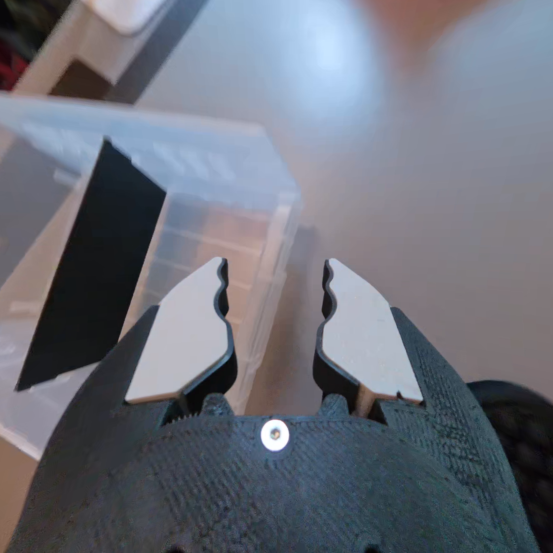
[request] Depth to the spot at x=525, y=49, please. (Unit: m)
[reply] About 0.191 m.
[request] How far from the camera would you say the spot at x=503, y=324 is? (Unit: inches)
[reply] About 6.9 in.
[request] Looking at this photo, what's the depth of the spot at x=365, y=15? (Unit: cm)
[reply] About 22.6 cm.
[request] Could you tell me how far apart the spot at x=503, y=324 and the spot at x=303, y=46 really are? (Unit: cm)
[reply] About 31.3 cm.
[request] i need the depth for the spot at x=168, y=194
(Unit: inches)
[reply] About 10.0 in.
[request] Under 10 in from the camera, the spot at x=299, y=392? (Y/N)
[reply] Y.
